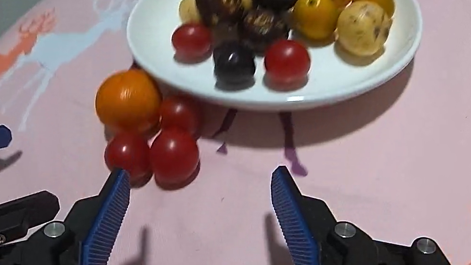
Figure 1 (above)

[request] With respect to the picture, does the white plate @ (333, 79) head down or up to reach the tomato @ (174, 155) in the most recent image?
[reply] Down.
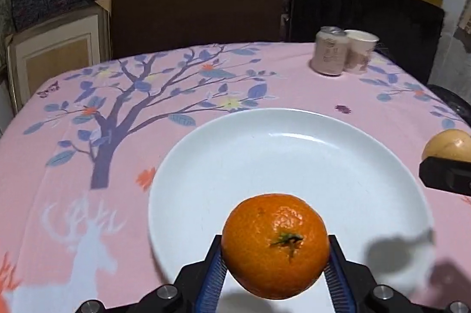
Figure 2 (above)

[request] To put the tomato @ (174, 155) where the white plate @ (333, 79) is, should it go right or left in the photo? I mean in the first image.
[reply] Right.
